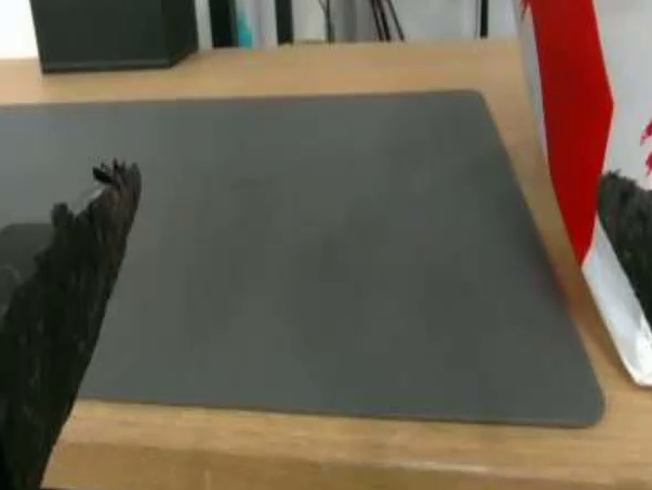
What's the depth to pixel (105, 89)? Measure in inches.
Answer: 26.7in
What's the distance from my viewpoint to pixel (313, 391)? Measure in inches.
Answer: 9.9in
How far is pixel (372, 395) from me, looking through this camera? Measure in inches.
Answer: 9.7in
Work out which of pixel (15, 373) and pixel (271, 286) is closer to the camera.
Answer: Pixel (15, 373)
